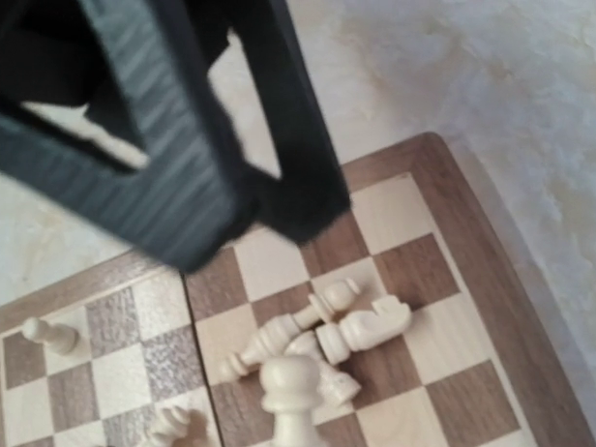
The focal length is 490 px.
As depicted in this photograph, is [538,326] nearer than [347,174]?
Yes

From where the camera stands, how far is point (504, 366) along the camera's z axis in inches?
7.40

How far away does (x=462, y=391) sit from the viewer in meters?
0.19

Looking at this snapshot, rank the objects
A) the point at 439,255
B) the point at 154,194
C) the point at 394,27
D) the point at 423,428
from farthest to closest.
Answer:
the point at 394,27 > the point at 439,255 > the point at 423,428 > the point at 154,194

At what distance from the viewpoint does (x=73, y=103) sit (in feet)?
0.41

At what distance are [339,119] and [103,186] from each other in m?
0.24

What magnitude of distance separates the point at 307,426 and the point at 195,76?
66mm

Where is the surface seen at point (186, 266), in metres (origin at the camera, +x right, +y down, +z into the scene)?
(-0.014, 0.005, 0.061)

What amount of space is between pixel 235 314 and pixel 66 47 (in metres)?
0.15

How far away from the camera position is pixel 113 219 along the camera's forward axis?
0.06 metres

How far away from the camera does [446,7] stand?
12.14 inches

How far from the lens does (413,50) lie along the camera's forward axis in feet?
0.98

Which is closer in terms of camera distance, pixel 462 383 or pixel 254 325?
pixel 462 383

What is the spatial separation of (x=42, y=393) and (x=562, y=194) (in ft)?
0.95

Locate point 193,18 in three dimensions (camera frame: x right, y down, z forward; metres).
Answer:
(-0.026, -0.051, 0.116)

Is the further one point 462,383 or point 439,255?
point 439,255

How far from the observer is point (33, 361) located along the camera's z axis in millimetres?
240

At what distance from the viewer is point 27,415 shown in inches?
8.97

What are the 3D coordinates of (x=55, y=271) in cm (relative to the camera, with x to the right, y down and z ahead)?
(-15.3, 3.0, 29.2)

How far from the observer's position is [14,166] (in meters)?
0.07

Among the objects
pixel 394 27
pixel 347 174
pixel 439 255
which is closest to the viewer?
pixel 439 255

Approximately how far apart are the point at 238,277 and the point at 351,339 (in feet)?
0.22

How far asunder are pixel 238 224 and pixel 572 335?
20.6cm
